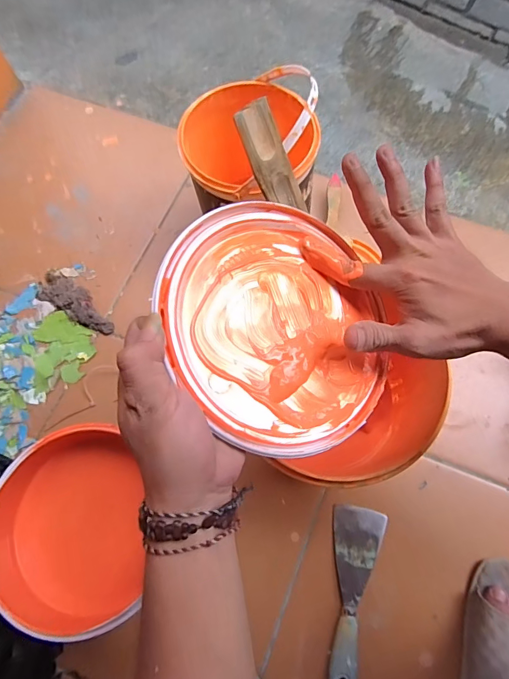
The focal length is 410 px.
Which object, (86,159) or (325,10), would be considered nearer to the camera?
(86,159)

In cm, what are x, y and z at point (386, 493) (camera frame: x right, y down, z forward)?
(18.1, 20.8, 54.1)

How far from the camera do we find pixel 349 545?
518mm

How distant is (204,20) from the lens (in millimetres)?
1026

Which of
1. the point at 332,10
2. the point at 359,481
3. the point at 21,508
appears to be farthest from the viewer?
the point at 332,10

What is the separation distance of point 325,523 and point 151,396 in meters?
0.404

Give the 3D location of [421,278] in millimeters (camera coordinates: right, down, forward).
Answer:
(118, -43, 281)

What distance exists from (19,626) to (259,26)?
123.1 centimetres

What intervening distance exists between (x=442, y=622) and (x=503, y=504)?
0.166 metres

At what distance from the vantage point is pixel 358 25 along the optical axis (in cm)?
103.1

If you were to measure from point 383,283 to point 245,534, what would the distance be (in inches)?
15.49

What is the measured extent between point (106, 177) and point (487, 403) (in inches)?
28.61

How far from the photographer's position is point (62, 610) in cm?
40.0

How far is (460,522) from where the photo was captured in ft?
1.716

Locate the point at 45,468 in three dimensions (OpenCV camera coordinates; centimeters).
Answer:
(-20.8, 13.1, 43.1)

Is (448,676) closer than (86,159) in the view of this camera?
Yes

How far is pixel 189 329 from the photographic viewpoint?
0.856 feet

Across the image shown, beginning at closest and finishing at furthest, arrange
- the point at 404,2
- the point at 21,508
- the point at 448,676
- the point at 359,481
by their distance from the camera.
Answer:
the point at 359,481 → the point at 21,508 → the point at 448,676 → the point at 404,2

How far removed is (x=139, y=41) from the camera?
37.64 inches

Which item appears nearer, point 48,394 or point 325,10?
point 48,394

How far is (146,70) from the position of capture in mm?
882

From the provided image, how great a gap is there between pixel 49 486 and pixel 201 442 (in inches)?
11.07

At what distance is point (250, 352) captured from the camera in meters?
0.274
